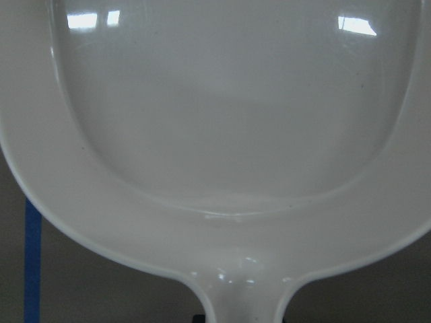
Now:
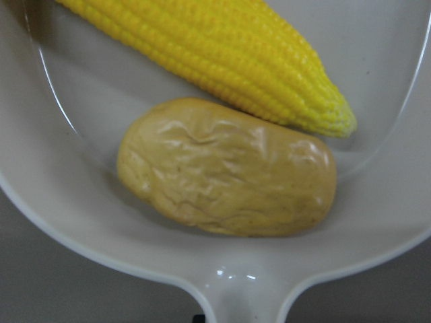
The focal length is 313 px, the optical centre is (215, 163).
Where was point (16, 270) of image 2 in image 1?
[56, 277]
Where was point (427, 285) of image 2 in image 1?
[423, 302]
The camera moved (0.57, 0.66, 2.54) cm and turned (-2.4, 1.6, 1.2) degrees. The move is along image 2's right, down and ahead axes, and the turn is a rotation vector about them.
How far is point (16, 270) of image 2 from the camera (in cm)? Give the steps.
Match in image 1: (56, 277)
Lens distortion: small
With the camera's turn undone = (56, 277) rotated by (2.4, -1.6, -1.2) degrees = (50, 267)
Shift in x = 50 - 16 = 34 px
Pixels from centre = 50 - 215 = -165 px
Depth = (focal length * move right - pixels from centre * move ahead) / shift = (313 * 0.57 - (-165) * 2.54) / 34 = (178.41 - (-419.1)) / 34 = 597.51 / 34 = 17.6 cm
